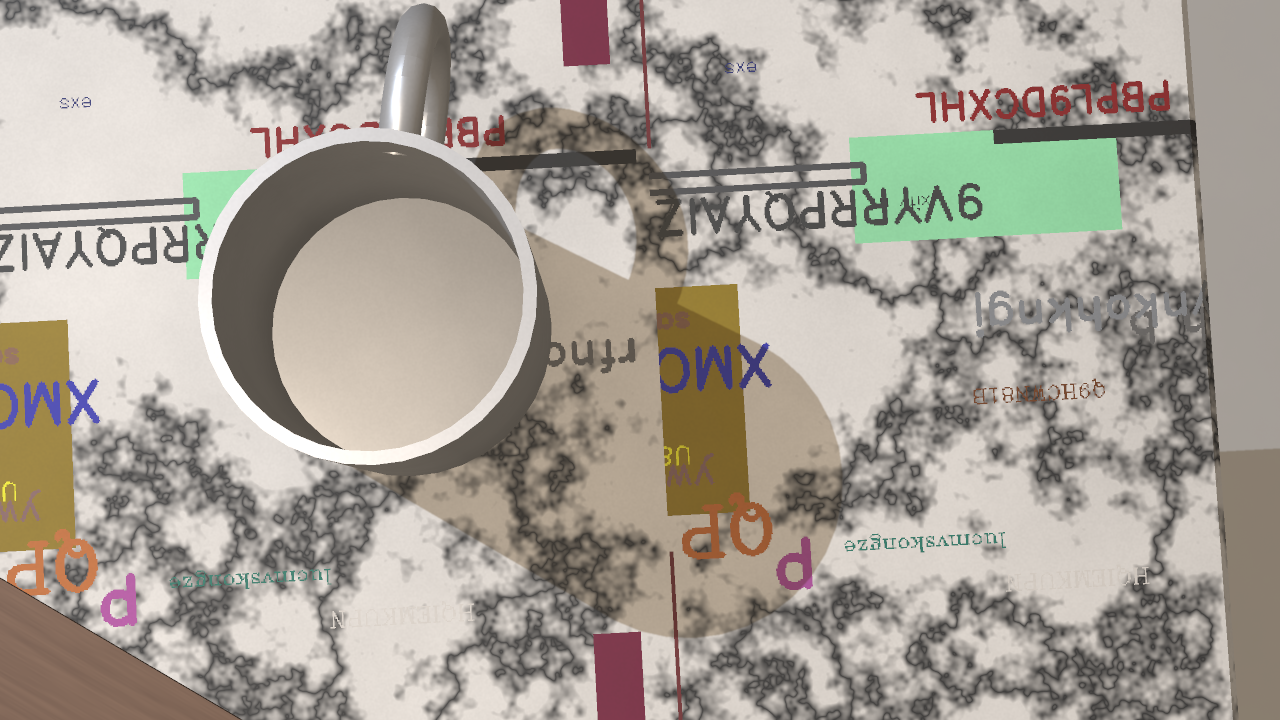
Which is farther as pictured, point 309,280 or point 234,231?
point 309,280

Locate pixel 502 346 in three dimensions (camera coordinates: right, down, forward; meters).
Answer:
(-0.035, -0.003, 0.613)

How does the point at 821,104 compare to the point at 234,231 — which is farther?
the point at 821,104

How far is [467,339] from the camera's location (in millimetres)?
613

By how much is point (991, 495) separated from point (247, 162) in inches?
8.27

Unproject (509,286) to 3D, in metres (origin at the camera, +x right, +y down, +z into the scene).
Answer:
(-0.033, -0.019, 0.614)

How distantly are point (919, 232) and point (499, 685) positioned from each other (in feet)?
0.520

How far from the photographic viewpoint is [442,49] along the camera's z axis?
1.894 feet

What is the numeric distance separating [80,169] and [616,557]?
171mm

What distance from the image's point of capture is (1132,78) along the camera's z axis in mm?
622

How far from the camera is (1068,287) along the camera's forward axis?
0.618 meters

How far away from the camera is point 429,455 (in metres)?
0.532

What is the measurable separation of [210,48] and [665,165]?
0.122 metres

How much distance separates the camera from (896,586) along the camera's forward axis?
61.3 centimetres

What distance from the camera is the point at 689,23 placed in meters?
0.623

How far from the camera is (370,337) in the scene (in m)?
0.613

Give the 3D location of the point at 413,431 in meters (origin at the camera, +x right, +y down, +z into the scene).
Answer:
(-0.058, 0.018, 0.611)

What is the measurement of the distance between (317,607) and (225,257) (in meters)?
0.116

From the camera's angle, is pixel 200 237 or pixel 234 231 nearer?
pixel 234 231

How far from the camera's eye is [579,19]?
623 millimetres
